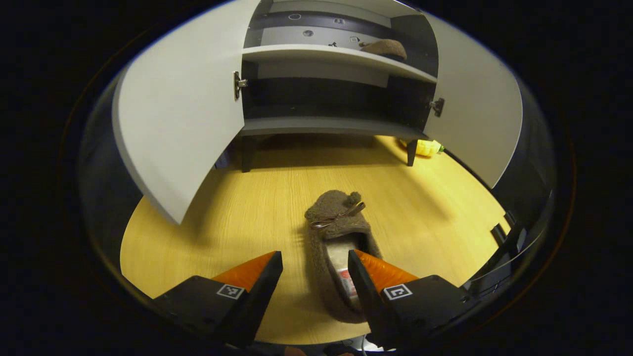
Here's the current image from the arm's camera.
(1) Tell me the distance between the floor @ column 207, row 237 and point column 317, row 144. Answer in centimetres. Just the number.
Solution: 44.8
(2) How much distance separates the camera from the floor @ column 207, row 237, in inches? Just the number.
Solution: 9.2
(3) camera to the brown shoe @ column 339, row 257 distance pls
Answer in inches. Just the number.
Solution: 8.5
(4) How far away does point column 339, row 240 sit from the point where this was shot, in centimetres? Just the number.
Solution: 23.5
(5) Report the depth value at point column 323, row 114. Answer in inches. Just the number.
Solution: 15.6
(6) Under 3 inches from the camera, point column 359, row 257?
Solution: no
